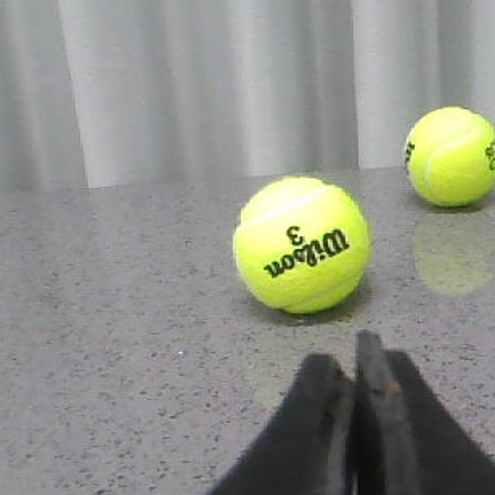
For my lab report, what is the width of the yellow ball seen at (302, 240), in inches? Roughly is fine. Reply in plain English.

The breadth of the yellow ball seen at (302, 240) is about 3 inches.

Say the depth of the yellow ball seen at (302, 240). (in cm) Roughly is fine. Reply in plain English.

The range from the camera to the yellow ball seen at (302, 240) is 37 centimetres.

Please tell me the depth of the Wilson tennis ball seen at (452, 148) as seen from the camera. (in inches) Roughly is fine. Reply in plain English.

The z-distance from the camera to the Wilson tennis ball seen at (452, 148) is 20 inches.

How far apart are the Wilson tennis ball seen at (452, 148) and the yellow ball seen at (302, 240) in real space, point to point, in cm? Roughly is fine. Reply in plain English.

The yellow ball seen at (302, 240) lies at a distance from the Wilson tennis ball seen at (452, 148) of about 18 centimetres.

